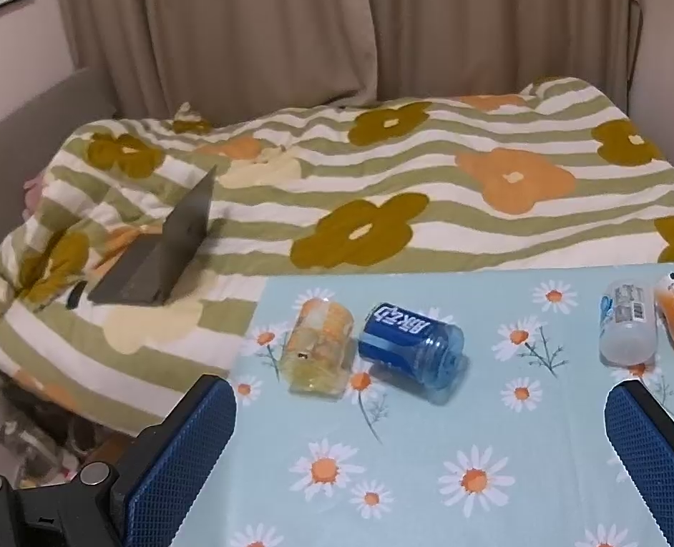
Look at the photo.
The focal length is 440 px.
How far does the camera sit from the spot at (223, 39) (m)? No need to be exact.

It's about 1.49 m away.

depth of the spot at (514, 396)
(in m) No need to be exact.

Close to 0.39 m.

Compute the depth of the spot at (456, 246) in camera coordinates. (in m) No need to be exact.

I'd say 0.81 m.

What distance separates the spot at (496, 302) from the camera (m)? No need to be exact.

Close to 0.48 m.

